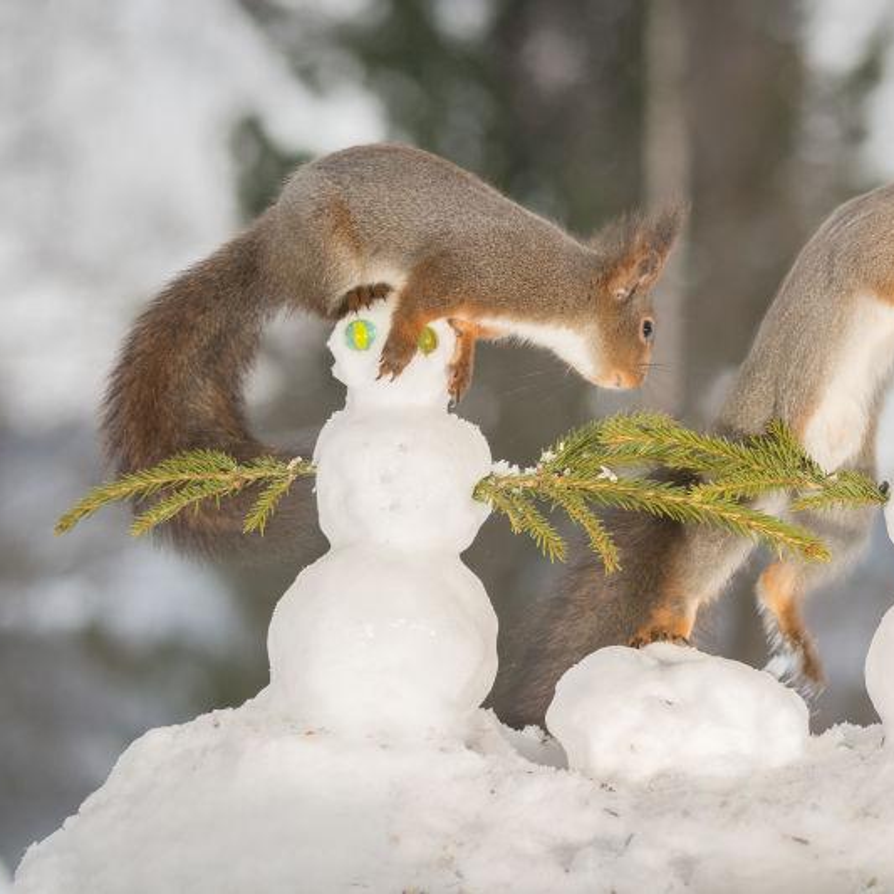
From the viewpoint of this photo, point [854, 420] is 1.111m away.
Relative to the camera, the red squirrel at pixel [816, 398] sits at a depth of 1.099m.
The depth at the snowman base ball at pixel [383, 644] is 0.956m.
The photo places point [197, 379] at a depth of 1.085m.
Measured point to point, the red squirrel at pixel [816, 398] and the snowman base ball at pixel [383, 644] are 0.256m apart.
